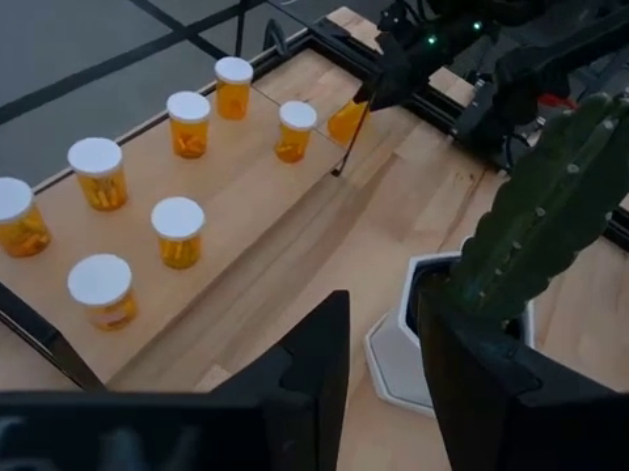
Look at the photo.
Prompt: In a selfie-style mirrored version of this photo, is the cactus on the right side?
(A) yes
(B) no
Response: B

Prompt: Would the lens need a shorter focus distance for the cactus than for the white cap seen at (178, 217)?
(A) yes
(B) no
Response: A

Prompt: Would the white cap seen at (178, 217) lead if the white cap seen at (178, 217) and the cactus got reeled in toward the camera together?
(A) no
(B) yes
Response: A

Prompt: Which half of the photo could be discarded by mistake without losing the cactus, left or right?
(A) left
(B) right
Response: A

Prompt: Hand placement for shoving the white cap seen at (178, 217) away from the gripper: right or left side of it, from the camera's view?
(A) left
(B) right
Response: B

